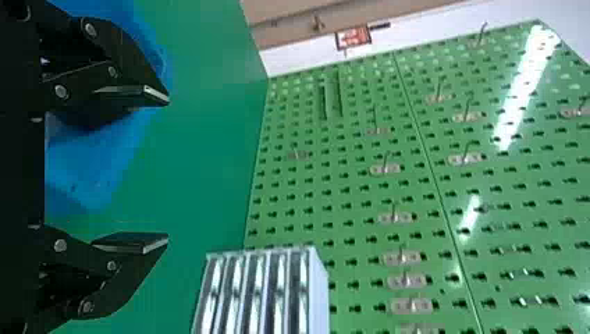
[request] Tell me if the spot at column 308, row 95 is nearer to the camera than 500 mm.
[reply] no
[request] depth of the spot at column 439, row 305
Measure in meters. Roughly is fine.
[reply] Around 0.57 m.
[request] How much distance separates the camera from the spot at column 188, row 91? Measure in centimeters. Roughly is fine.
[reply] Close to 63 cm.
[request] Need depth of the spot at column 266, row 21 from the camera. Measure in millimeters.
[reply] It's about 1910 mm away.
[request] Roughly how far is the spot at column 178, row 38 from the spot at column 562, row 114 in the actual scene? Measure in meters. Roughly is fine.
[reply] About 0.95 m, straight-line.
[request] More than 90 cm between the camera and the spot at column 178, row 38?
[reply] no
